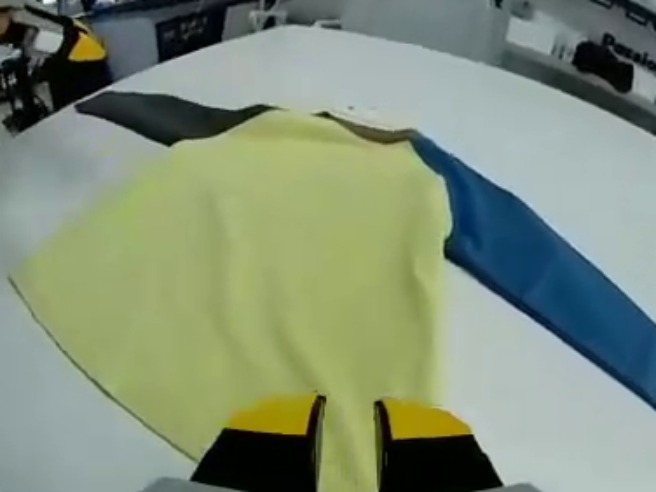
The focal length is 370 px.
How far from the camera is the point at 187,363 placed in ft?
0.690

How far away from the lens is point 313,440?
8.2 cm

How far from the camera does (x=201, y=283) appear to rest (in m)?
0.257

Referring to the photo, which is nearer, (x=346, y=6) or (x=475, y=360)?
(x=475, y=360)

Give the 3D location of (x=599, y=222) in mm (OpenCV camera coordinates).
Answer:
(328, -25, 358)

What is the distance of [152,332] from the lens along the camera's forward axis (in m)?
0.224

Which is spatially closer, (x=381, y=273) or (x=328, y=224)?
(x=381, y=273)

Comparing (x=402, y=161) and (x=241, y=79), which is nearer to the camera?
(x=402, y=161)

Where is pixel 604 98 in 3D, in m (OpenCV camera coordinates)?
(1.777, -0.926, 1.736)

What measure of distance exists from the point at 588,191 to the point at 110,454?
57.5cm

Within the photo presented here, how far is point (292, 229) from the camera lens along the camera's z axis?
0.306m

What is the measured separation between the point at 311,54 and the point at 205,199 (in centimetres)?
56.5

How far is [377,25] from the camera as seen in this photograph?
3.884 ft

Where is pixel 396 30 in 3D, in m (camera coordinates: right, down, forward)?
(0.254, -0.791, 1.176)

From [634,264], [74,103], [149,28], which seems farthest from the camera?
[149,28]

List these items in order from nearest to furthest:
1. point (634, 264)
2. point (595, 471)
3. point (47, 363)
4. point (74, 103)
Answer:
1. point (595, 471)
2. point (47, 363)
3. point (634, 264)
4. point (74, 103)

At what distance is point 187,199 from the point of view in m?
0.325

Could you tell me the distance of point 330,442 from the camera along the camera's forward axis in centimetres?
18.1

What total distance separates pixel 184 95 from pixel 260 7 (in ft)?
7.194

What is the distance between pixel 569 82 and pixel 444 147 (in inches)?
83.64

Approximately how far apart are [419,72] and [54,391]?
79.8 cm

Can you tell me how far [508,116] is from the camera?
571 millimetres

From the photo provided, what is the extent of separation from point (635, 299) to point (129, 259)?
1.531 feet
